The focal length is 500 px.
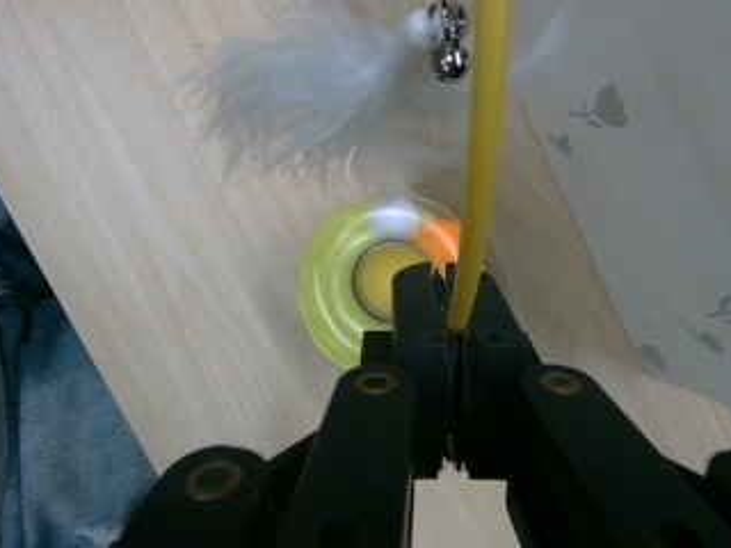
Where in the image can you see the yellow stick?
[480,172]

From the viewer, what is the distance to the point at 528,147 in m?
0.282

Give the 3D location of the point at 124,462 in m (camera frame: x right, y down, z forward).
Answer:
(-0.143, 0.112, 0.303)

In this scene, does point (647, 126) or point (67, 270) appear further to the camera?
point (67, 270)

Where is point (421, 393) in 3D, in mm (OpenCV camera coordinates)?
(10, 20, 83)

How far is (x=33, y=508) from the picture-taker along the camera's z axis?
295mm

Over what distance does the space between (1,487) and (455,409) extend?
1.035 ft

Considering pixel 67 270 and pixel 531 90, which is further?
pixel 67 270

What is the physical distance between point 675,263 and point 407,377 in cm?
18.6

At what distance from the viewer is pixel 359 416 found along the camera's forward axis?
6.7cm

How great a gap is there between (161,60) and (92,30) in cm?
3.9

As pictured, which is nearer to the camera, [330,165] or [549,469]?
[549,469]

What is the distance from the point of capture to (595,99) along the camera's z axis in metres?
0.208

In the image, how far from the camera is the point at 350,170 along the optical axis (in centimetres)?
28.0

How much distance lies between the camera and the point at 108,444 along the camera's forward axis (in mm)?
303

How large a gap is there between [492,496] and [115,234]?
0.262 m

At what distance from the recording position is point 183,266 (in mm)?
280

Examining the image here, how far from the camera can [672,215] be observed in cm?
19.4
